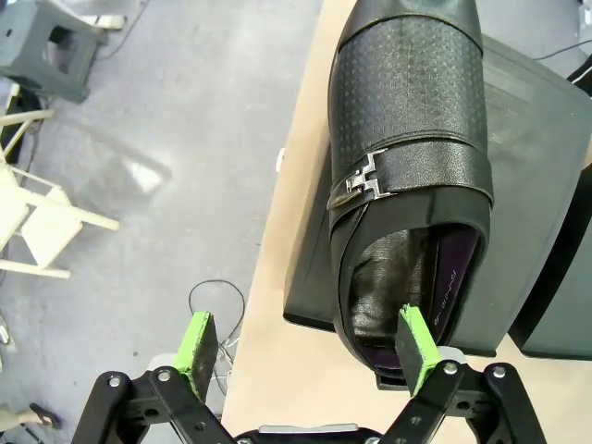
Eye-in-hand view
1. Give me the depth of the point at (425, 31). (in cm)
Approximately 13.9 centimetres.
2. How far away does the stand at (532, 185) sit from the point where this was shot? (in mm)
Roughly 209 millimetres.
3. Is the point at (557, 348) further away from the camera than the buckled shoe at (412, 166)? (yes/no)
yes
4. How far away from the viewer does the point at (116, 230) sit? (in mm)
Around 1139 millimetres.
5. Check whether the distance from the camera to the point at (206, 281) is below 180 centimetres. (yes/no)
yes
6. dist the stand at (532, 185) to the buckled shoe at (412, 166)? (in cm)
Straight line: 14.7 centimetres.
